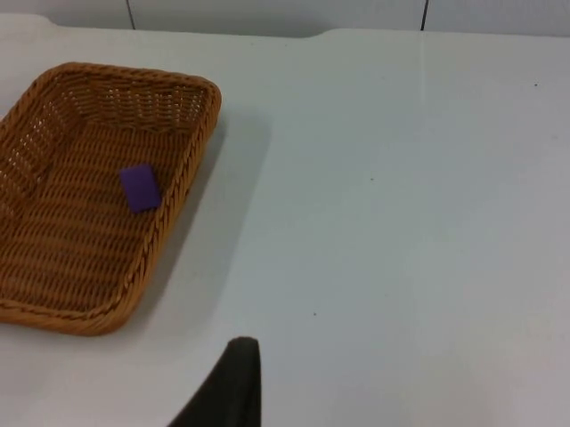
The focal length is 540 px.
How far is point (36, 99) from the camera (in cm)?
54.7
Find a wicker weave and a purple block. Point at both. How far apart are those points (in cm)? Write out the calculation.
Wicker weave: pixel (77, 255), depth ≈ 48.6 cm
Purple block: pixel (141, 189), depth ≈ 51.1 cm
Offset in the image plane ≈ 7.9 cm
Depth offset = 51.1 - 48.6 = 2.5 cm
Distance = √(offset in the image plane² + depth offset²) = √(7.9² + 2.5²) = 8.3 cm
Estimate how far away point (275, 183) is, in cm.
54.2
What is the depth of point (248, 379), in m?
0.10
